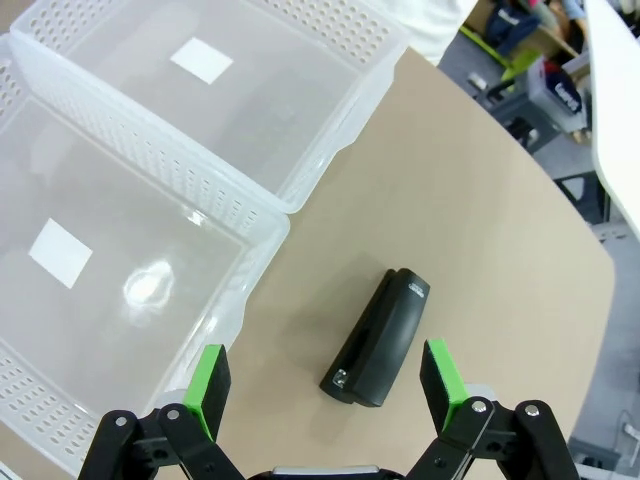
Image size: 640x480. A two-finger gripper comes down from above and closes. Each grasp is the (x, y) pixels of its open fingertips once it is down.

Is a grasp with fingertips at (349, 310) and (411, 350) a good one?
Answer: Yes

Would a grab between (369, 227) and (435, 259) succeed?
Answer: No

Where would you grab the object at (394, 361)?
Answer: [[342, 309], [411, 359]]

